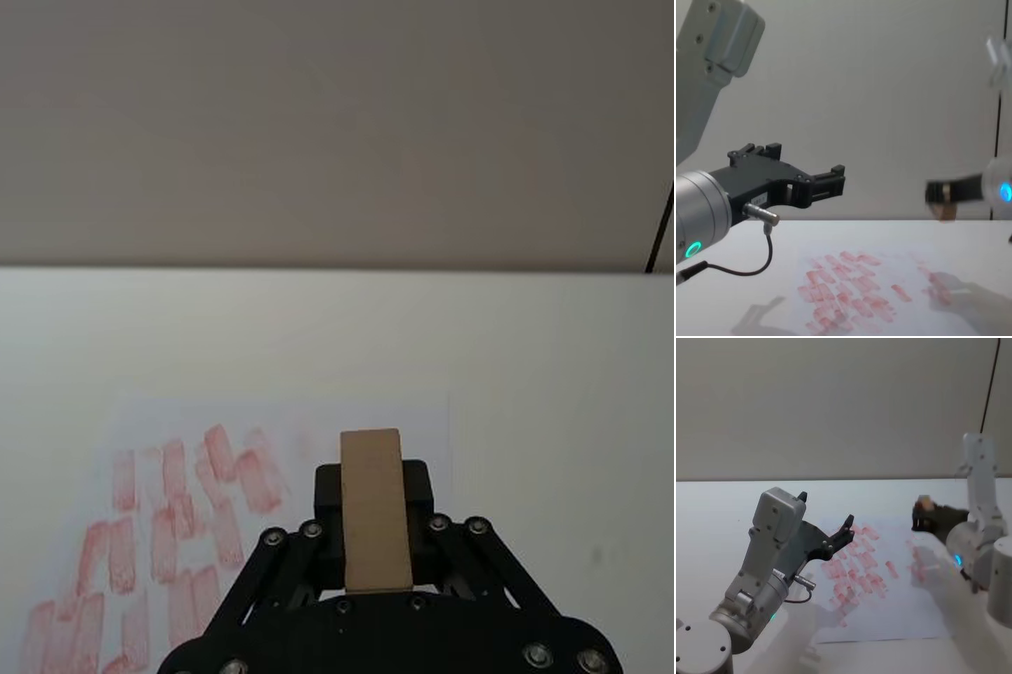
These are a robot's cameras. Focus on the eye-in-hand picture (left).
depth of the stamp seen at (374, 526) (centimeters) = 15.0
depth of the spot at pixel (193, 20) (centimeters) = 31.6
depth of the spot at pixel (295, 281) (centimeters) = 41.2
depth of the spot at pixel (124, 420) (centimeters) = 34.5
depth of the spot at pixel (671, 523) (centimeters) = 26.1
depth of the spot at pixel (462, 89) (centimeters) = 31.7
